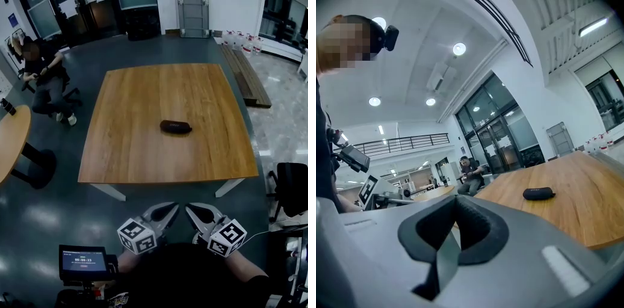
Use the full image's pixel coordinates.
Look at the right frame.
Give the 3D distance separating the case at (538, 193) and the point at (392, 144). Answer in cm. 561.9 centimeters.
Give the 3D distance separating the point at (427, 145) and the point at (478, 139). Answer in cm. 281.9 centimeters.
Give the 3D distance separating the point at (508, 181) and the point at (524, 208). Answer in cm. 48.0 centimeters.
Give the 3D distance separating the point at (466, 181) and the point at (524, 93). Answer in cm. 344.0 centimeters.
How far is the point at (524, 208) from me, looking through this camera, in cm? 37.8 centimeters.
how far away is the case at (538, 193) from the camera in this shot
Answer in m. 0.374 meters.
